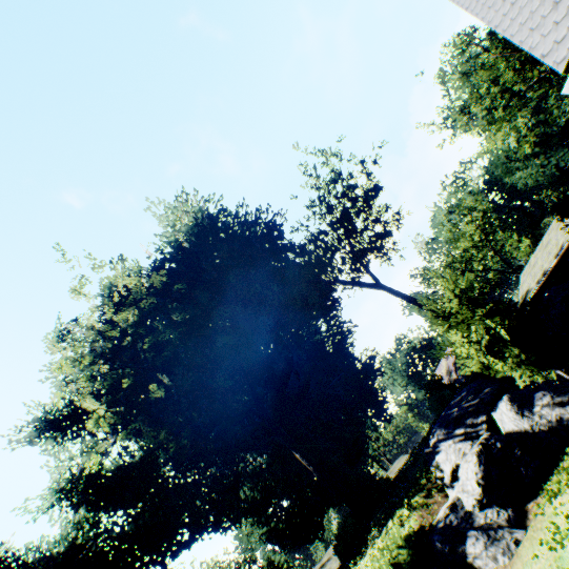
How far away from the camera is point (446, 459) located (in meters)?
11.4

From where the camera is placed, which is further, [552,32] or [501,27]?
[501,27]

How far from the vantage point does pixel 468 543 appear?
853 centimetres

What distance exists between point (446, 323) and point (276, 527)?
109 feet

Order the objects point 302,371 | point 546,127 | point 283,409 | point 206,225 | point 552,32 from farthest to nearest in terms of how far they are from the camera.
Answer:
point 546,127 > point 302,371 > point 283,409 > point 206,225 > point 552,32

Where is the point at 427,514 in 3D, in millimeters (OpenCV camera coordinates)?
(4746, 7702, 10868)

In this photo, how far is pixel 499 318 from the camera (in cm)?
829

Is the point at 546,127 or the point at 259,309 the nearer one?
the point at 259,309

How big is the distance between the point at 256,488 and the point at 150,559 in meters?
12.2

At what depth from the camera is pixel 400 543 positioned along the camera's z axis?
9404 millimetres

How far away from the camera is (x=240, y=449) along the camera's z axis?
81.9 feet

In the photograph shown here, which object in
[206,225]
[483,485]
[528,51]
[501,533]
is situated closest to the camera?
[528,51]

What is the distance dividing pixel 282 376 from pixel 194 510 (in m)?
11.8

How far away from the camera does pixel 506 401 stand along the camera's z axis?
35.6 feet

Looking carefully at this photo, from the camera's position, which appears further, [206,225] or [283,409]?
[283,409]

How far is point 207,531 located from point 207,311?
57.9 feet

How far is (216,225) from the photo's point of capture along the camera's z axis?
23.6m

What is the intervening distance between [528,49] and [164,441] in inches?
1020

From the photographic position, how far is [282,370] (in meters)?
28.8

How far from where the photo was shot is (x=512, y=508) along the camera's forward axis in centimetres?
888

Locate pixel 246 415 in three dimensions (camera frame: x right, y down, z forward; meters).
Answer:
(-3.14, 10.75, 26.76)

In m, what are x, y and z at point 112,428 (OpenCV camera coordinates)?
(-15.85, 13.24, 29.88)

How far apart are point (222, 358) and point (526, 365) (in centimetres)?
2299
